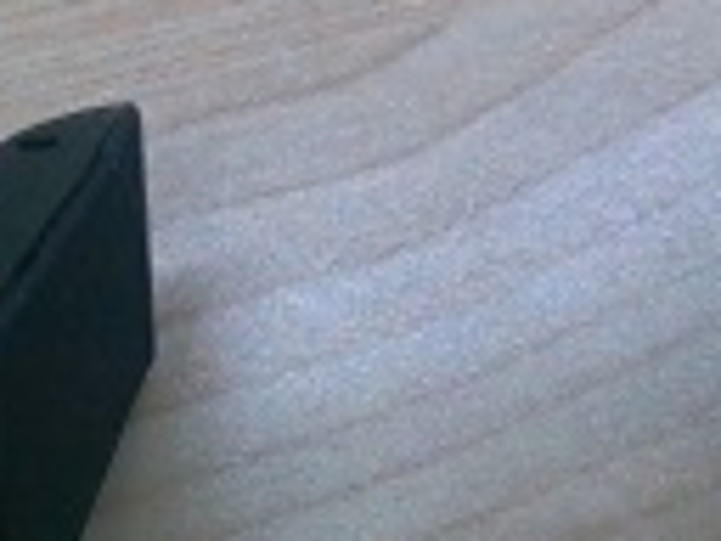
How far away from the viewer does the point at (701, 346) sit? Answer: 109 mm
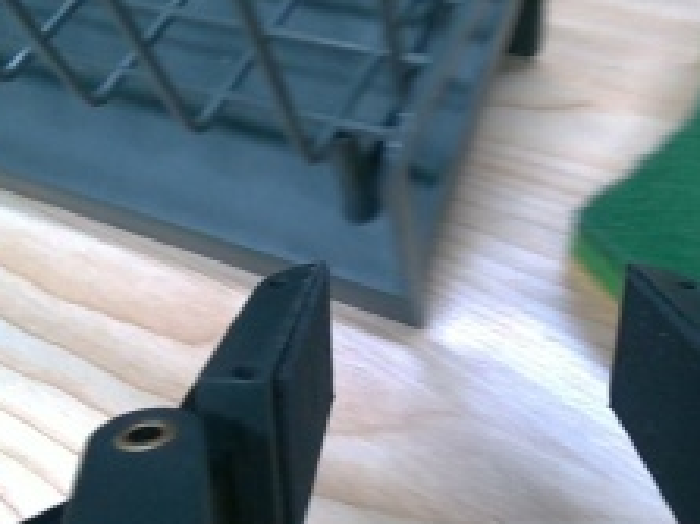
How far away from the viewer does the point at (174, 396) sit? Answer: 165 mm
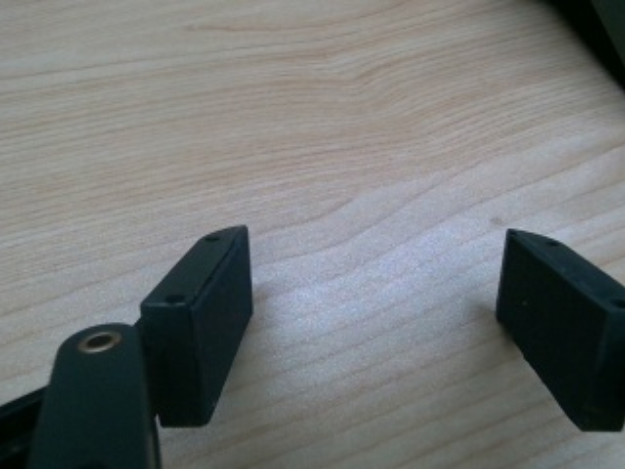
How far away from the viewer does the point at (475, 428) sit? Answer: 93 mm
